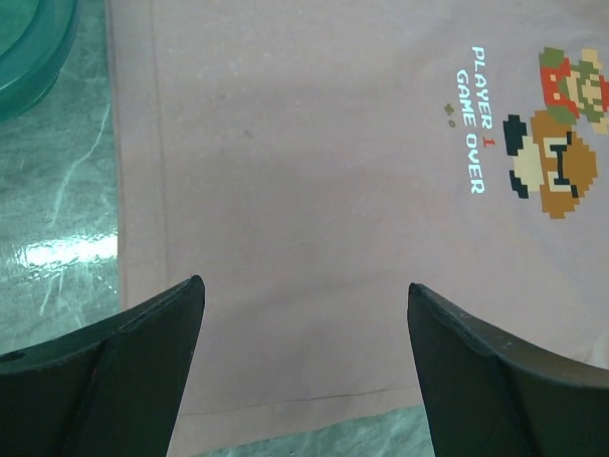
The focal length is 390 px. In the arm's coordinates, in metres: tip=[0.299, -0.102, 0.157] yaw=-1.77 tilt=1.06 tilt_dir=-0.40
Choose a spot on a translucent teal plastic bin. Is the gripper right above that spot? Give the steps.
Translucent teal plastic bin: at (34, 52)
Going straight down, the gripper lands at: (248, 294)
Gap right in the picture ≈ -0.118 m
Gap up in the picture ≈ 0.112 m
Picture right, in the arm's axes = (cos(yaw), sin(yaw)) = (cos(-1.77), sin(-1.77)) = (-0.198, -0.980)
Picture up, in the arm's axes = (-sin(yaw), cos(yaw)) = (0.980, -0.198)
Move = gap right · picture right + gap up · picture up = -0.118 · (-0.198, -0.980) + 0.112 · (0.980, -0.198) = (0.133, 0.093) m
Goal = tip + move = (0.299, -0.102) + (0.133, 0.093) = (0.432, -0.009) m
Length of the move = √(0.133² + 0.093²) = 0.162 m
Lined up (within 0.02 m)? 0.162 ≥ 0.02, so no
